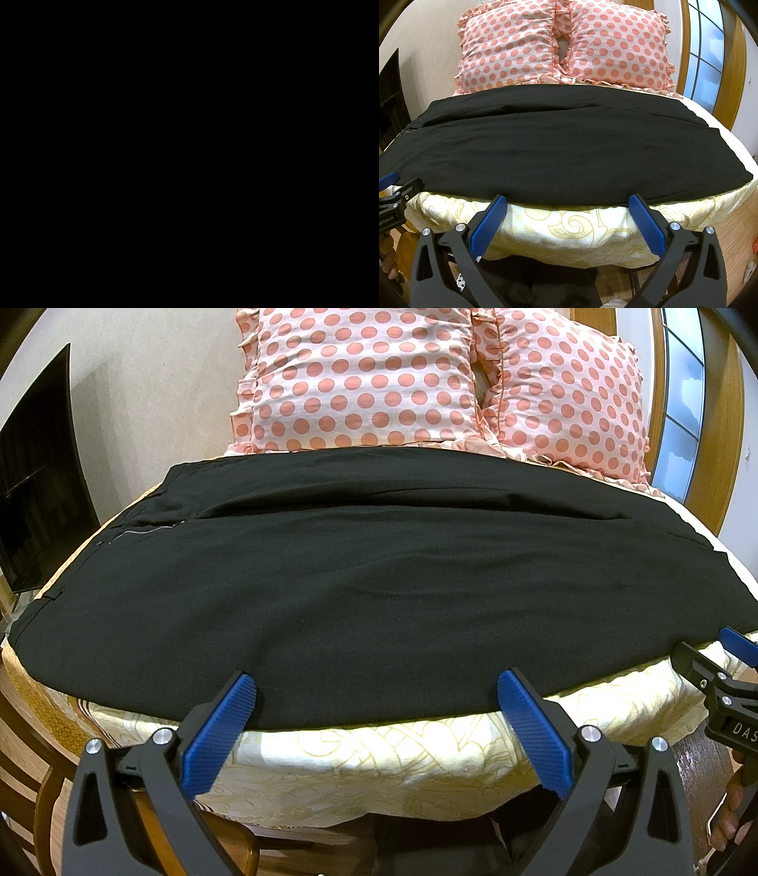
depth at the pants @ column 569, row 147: 161 millimeters.
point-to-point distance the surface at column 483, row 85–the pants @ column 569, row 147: 509 millimeters.
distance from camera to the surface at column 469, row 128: 213 millimeters.
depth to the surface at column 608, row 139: 169 millimeters.
